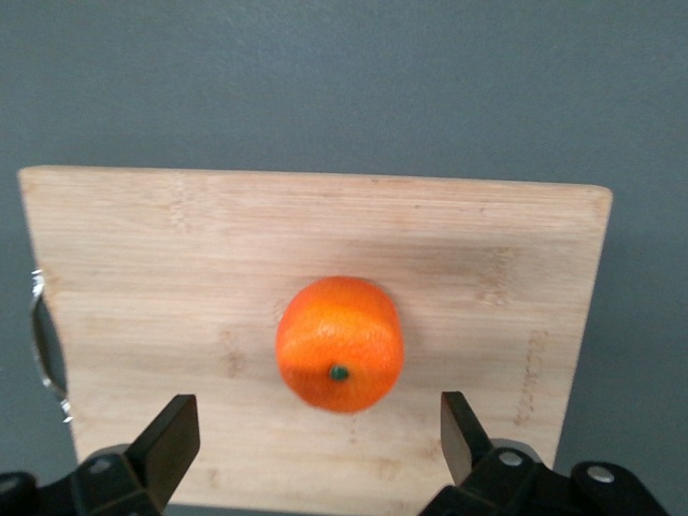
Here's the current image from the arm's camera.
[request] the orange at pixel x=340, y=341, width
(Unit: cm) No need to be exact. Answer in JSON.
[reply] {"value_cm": 6}
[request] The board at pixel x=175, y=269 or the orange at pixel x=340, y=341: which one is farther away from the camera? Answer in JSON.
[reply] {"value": "board"}
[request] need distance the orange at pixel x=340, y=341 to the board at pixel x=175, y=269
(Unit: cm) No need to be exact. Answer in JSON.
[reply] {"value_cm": 12}
